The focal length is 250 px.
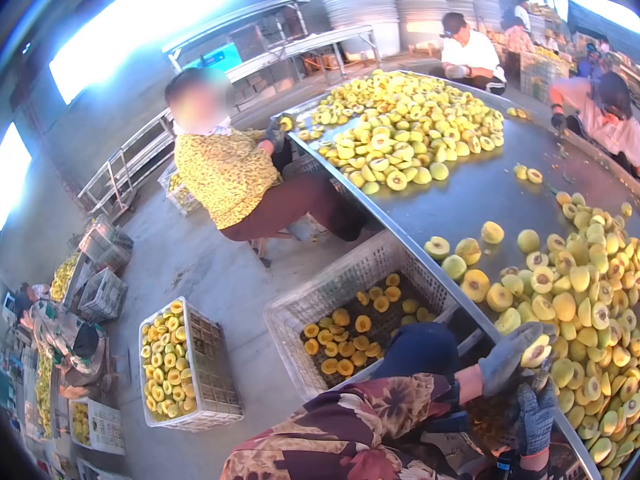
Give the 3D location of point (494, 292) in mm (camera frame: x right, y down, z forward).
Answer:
(356, 108, 405)

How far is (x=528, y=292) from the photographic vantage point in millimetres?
397

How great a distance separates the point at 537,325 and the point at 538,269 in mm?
213

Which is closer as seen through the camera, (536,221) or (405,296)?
(536,221)

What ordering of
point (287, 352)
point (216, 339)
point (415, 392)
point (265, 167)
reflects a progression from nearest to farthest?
1. point (415, 392)
2. point (287, 352)
3. point (265, 167)
4. point (216, 339)

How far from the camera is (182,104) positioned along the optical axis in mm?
664

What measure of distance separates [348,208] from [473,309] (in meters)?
0.61

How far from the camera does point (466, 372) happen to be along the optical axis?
0.28m

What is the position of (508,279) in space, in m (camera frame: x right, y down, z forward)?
(0.413, 0.086, 0.421)

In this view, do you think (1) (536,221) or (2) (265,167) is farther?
(2) (265,167)

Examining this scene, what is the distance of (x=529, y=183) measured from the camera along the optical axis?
59.0cm

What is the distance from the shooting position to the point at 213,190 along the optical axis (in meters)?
0.83

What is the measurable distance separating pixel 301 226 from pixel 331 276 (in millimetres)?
559

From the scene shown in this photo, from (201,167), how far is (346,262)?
23.23 inches

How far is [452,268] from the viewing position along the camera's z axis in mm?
473

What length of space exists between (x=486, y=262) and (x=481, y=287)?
0.316 feet

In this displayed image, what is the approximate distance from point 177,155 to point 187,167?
2.67 inches

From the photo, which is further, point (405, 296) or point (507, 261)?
point (405, 296)

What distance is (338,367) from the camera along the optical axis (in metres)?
0.79

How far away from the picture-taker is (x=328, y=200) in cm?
88.9

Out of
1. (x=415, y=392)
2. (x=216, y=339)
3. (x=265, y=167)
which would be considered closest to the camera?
(x=415, y=392)

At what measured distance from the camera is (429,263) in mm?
500

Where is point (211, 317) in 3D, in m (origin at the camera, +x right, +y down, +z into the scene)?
(-0.566, 0.397, 1.148)
